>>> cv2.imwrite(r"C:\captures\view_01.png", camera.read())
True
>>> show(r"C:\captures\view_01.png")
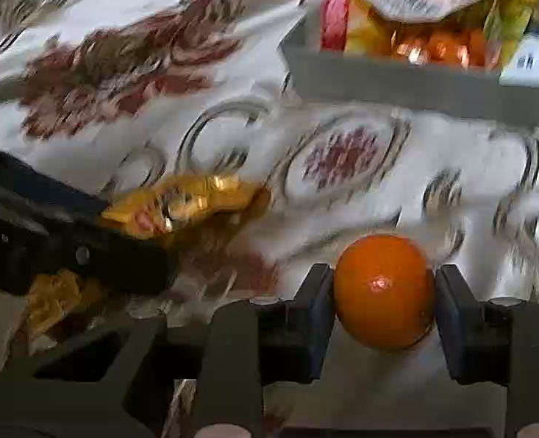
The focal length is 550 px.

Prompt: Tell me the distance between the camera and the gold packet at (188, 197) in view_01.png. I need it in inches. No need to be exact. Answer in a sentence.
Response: The estimated depth of the gold packet at (188, 197) in view_01.png from the camera is 8 inches.

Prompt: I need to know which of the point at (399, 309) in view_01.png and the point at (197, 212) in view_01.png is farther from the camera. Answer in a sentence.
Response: Of the point at (399, 309) in view_01.png and the point at (197, 212) in view_01.png, the one farther from the camera is the point at (197, 212) in view_01.png.

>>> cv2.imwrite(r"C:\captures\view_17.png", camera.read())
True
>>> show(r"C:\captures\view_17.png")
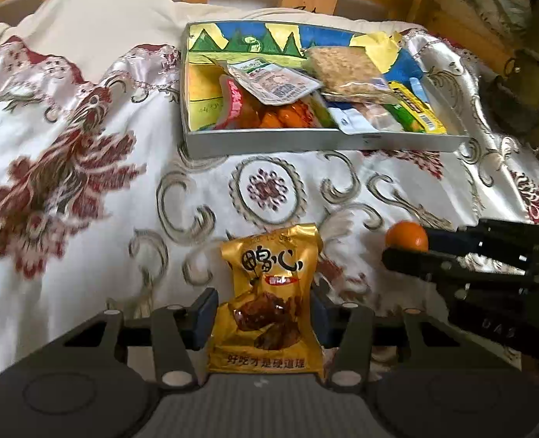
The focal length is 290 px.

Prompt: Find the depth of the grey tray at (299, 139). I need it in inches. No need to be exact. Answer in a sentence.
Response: The range from the camera to the grey tray at (299, 139) is 10 inches.

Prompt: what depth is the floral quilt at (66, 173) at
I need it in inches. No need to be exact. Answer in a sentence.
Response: The floral quilt at (66, 173) sits 8 inches from the camera.

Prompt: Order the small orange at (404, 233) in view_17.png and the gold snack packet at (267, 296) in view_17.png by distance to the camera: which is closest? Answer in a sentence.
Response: Between the small orange at (404, 233) in view_17.png and the gold snack packet at (267, 296) in view_17.png, the one more in the foreground is the gold snack packet.

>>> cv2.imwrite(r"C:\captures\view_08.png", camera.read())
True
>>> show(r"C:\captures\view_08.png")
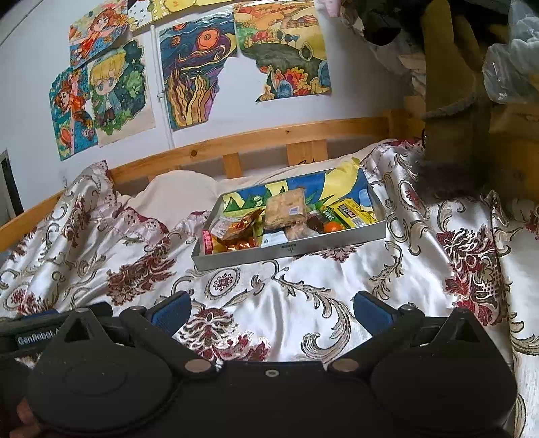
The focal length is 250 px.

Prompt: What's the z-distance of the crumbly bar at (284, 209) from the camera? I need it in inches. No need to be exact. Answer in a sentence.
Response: The camera sees the crumbly bar at (284, 209) at a depth of 18 inches.

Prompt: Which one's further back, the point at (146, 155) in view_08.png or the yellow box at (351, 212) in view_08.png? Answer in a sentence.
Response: Of the point at (146, 155) in view_08.png and the yellow box at (351, 212) in view_08.png, the more distant from the viewpoint is the point at (146, 155) in view_08.png.

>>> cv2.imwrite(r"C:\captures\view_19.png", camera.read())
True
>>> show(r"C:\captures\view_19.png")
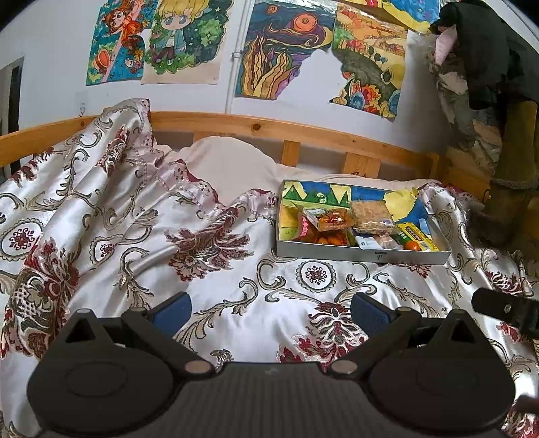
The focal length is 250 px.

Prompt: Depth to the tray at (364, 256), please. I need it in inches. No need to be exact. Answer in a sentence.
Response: The tray at (364, 256) has a depth from the camera of 16 inches.

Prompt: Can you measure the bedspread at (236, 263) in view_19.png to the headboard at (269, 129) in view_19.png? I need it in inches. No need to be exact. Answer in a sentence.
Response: The 3D distance between the bedspread at (236, 263) in view_19.png and the headboard at (269, 129) in view_19.png comes to 17 inches.

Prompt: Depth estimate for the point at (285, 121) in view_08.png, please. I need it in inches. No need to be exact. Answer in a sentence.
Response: The z-distance from the camera to the point at (285, 121) in view_08.png is 29 inches.

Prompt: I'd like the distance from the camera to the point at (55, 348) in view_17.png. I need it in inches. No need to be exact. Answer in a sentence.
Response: Looking through the camera, the point at (55, 348) in view_17.png is about 2 inches away.

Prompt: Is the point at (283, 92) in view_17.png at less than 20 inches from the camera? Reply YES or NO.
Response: YES

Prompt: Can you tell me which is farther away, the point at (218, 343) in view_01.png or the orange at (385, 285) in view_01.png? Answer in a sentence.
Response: Between the point at (218, 343) in view_01.png and the orange at (385, 285) in view_01.png, the more distant from the lens is the orange at (385, 285) in view_01.png.

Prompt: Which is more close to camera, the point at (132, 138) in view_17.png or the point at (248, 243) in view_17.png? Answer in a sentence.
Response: Of the point at (132, 138) in view_17.png and the point at (248, 243) in view_17.png, the shallower in depth is the point at (248, 243) in view_17.png.

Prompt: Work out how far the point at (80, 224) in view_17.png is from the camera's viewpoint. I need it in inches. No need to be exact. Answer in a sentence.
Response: Seen from the camera, the point at (80, 224) in view_17.png lies at a depth of 7 inches.

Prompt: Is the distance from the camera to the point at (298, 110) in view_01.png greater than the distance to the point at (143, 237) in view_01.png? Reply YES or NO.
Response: YES

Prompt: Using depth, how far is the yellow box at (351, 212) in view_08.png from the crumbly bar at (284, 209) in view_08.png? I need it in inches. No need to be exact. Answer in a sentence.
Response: The actual distance between the yellow box at (351, 212) in view_08.png and the crumbly bar at (284, 209) in view_08.png is close to 5 inches.

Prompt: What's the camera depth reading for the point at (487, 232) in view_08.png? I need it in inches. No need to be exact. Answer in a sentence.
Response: The distance between the lens and the point at (487, 232) in view_08.png is 10 inches.

